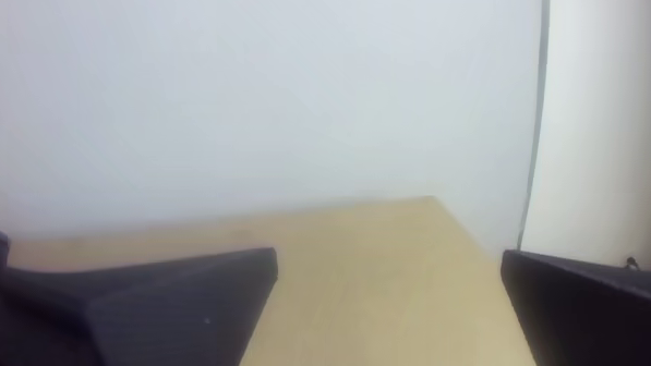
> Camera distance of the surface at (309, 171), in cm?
The camera is 68 cm from the surface at (309, 171).
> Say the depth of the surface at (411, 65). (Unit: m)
Close to 0.63 m.
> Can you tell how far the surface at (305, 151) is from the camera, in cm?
Roughly 66 cm.
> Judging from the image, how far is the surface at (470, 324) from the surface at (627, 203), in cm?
I'd say 94 cm.
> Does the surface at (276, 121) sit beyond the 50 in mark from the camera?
no
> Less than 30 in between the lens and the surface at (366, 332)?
yes
